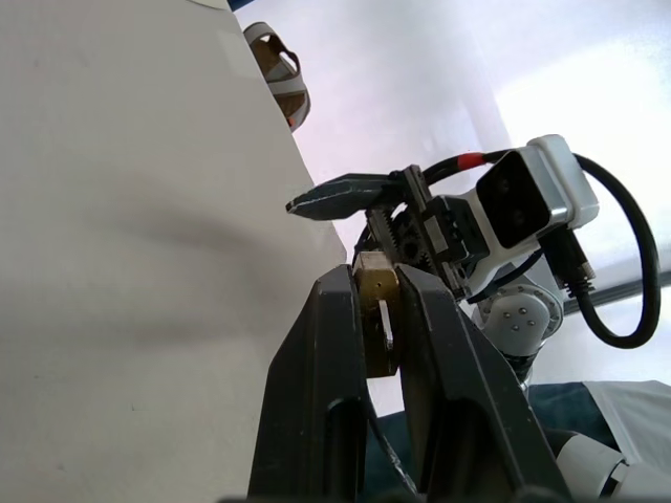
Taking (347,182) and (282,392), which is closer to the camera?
(282,392)

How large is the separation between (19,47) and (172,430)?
20.8 cm

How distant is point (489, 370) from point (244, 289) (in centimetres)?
27.6

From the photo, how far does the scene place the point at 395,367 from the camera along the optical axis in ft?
0.276

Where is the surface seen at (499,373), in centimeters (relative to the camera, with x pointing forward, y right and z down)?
(6.6, 2.6, 1.9)

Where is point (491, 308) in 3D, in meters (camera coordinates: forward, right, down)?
(0.325, 0.123, 0.044)

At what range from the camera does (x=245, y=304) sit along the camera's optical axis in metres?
0.318

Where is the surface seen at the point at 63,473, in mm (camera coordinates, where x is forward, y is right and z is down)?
(150, -99, 81)

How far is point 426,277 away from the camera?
3.72 inches

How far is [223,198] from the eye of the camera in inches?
13.85

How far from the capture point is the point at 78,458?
156 millimetres

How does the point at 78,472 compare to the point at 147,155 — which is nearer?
the point at 78,472

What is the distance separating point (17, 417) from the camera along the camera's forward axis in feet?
0.469

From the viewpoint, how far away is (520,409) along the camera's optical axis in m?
0.061

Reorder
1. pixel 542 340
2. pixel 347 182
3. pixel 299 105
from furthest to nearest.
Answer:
pixel 299 105 → pixel 542 340 → pixel 347 182

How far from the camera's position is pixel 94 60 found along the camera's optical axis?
0.259 m

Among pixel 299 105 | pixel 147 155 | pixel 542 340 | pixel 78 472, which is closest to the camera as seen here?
pixel 78 472

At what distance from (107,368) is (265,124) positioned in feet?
1.355

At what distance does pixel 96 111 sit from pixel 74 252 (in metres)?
0.100

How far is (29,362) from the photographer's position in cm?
15.4

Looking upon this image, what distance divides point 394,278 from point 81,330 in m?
0.152

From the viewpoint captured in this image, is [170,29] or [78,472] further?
[170,29]

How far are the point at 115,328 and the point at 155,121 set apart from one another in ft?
0.555
